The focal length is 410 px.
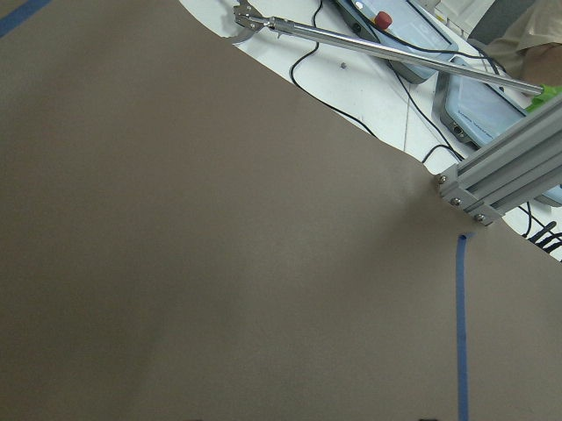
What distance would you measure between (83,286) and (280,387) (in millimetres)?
123

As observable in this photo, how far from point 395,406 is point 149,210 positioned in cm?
20.4

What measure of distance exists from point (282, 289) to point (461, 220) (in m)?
0.229

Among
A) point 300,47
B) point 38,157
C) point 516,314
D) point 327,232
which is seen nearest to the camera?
point 38,157

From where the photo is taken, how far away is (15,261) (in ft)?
0.666

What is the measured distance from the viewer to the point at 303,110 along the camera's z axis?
372 mm

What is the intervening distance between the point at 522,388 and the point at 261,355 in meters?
0.242

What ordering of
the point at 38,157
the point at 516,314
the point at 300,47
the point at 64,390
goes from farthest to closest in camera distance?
the point at 300,47 → the point at 516,314 → the point at 38,157 → the point at 64,390

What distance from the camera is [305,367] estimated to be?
0.825 ft

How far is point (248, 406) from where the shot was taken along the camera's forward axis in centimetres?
22.4

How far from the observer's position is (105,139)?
260 mm

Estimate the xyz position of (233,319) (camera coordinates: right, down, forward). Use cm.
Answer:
(-2.9, 6.4, 24.4)

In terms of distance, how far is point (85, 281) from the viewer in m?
0.214

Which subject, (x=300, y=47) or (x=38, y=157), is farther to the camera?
(x=300, y=47)

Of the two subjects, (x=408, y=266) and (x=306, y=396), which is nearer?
(x=306, y=396)

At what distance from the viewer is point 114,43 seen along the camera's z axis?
301mm

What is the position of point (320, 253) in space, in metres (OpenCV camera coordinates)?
(0.029, 0.030, 0.302)

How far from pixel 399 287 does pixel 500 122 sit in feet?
1.972

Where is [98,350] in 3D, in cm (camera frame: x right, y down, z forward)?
(-9.1, 6.8, 20.2)

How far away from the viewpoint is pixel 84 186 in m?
0.239

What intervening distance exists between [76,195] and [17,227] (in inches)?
1.39

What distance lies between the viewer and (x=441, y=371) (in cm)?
30.4

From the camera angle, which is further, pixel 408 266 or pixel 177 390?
pixel 408 266
